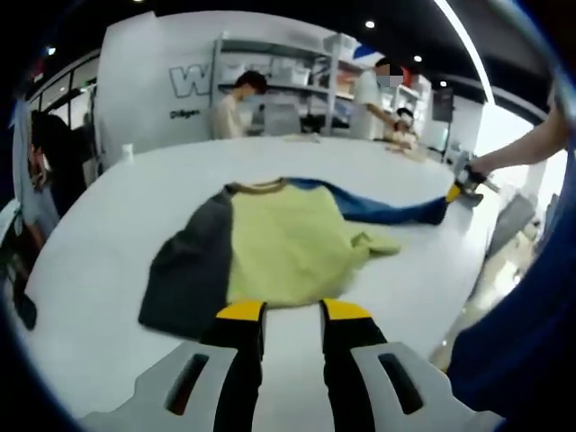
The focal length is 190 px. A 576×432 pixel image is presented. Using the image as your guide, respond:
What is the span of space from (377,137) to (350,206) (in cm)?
155.7

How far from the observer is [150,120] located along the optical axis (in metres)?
1.78

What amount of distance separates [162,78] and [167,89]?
0.647 ft

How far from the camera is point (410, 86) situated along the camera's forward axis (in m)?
3.18

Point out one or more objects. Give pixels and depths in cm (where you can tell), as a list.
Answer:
- shirt [288, 243]: 26.8 cm
- large white table [108, 226]

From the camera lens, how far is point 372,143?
143.0cm

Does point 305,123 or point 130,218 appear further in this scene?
point 305,123

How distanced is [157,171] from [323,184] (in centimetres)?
56.4

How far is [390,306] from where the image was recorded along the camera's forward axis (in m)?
0.20

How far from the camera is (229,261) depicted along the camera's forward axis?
0.734ft

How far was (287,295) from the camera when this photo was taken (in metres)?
0.20

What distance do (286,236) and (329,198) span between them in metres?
0.14

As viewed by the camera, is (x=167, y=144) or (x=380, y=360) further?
(x=167, y=144)

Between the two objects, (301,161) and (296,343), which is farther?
(301,161)

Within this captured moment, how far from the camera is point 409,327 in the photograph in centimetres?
17.2

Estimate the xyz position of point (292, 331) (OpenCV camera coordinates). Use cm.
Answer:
(0.0, 12.0, 17.4)

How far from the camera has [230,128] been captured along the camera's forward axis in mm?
1145

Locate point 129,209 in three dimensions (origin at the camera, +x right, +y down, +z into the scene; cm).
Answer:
(-38.7, -1.8, 33.0)
